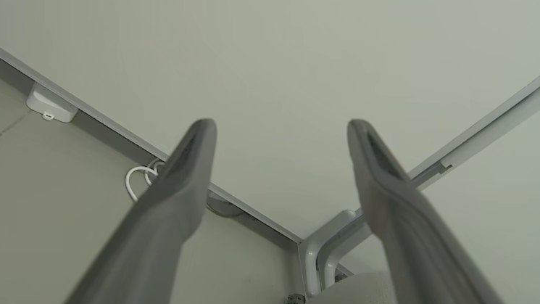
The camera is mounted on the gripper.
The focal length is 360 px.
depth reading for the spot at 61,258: 0.630m.
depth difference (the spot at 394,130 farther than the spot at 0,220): 0.206m.
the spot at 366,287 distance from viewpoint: 0.691m.
